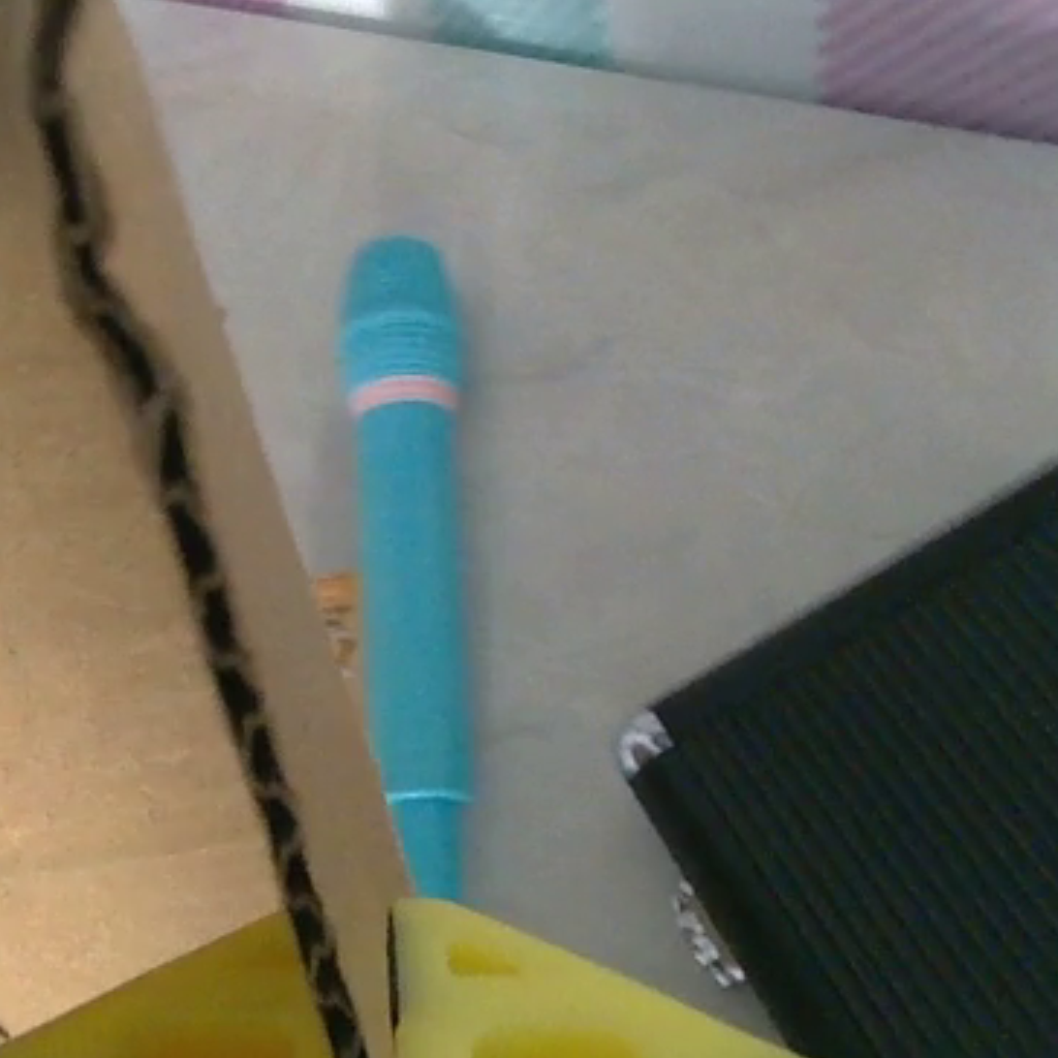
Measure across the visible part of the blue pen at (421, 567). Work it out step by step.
Real size ≈ 3.2 cm
Opposite edges: (362, 569), (461, 567)
Size in the image = √((461 - 362)² + (569 - 567)²) = 99 px
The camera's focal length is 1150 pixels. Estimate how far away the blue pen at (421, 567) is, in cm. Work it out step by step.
Depth = focal length × real size / size in the image = 1150 × 3.2 / 99 = 37.2 cm
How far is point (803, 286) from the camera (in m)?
0.393
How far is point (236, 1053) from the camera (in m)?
0.071
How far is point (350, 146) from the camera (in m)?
0.496
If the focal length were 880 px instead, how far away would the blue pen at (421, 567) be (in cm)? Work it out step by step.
Depth = focal length × real size / size in the image = 880 × 3.2 / 99 = 28.4 cm
